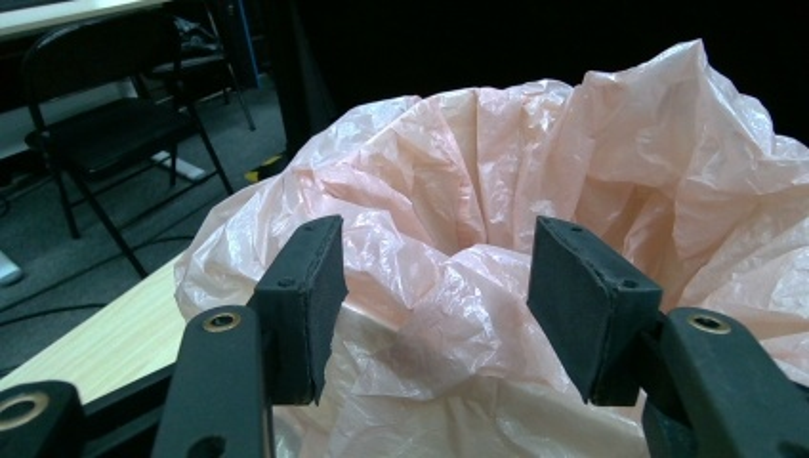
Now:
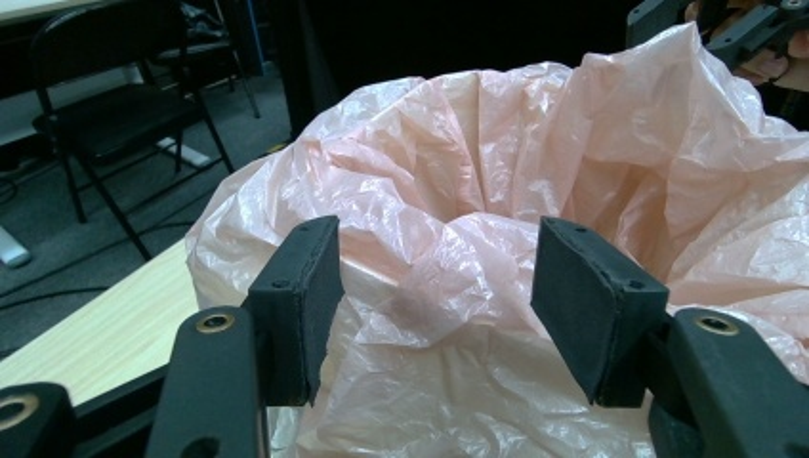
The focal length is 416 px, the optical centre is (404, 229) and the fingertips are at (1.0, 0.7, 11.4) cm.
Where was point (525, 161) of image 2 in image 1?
[526, 181]
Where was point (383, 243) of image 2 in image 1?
[380, 284]
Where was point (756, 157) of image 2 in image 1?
[770, 180]
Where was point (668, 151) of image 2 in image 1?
[675, 171]
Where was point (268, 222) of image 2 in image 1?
[257, 259]
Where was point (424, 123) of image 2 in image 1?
[421, 143]
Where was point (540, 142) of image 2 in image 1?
[542, 161]
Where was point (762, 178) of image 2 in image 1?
[776, 200]
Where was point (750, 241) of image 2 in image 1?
[770, 271]
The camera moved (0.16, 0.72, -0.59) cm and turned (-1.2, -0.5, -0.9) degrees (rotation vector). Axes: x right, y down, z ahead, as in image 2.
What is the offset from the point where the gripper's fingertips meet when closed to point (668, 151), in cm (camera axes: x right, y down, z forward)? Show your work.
Same point in image 1: (675, 171)
Lens distortion: small
Without the rotation = (675, 171) rotated by (1.2, 0.5, 0.9) degrees = (682, 166)
Shift in y = 166 - 151 = 15 px
Pixels from centre = 166 - 229 = -63 px
Depth = (focal length * move down - pixels from centre * move ahead) / shift = (416 * 0.72 - (-63) * (-0.59)) / 15 = (299.52 - 37.17) / 15 = 262.35 / 15 = 17.5 cm
Right of the camera ~ 11.3 cm
Down from the camera ~ -3.3 cm
Offset = (right, down, depth) - fingertips = (11.3, -3.3, 17.5) - (1.0, 0.7, 11.4) = (10.3, -4.0, 6.1) cm
Is that point where the fingertips would close? no
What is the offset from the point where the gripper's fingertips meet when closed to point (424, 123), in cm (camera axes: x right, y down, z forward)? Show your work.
Same point in image 1: (421, 143)
Lens distortion: small, but the shift is too small to rely on once the turn is undone
Depth by eye ~ 22.0 cm
Right of the camera = (x - centre x) * depth / focal length = (424 - 404) * 22.0 / 416 = 1.1 cm
Down from the camera = (y - centre y) * depth / focal length = (123 - 229) * 22.0 / 416 = -5.6 cm
Offset = (right, down, depth) - fingertips = (1.1, -5.6, 22.0) - (1.0, 0.7, 11.4) = (0.1, -6.3, 10.6) cm
Is that point where the fingertips would close? no
